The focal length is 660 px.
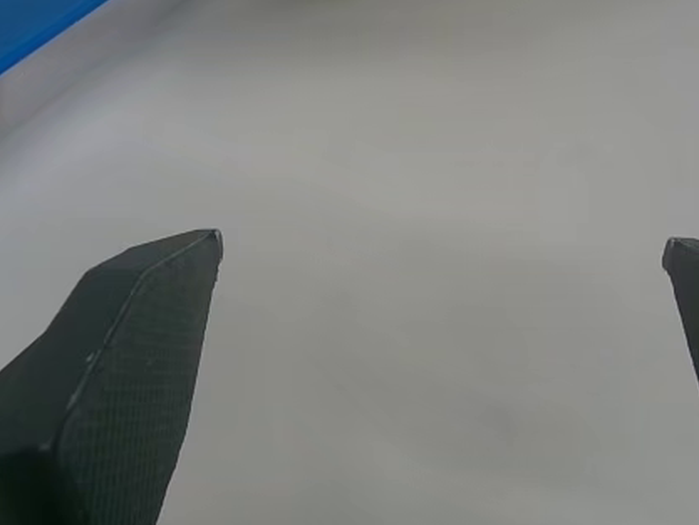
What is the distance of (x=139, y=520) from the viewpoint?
2.90 inches

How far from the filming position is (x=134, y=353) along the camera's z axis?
72 mm

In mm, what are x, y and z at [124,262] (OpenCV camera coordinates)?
(-27, 0, 82)

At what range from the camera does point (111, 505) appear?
0.223ft

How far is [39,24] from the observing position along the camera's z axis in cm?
22.5

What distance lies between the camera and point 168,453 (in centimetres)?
8.1

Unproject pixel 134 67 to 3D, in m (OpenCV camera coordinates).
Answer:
(-0.083, -0.075, 0.256)

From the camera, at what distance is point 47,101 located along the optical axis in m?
0.250

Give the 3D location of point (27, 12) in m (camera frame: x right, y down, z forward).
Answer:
(-0.107, -0.084, 0.222)

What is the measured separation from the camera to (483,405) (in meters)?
0.145

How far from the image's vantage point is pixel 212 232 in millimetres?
99

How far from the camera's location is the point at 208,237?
0.097m
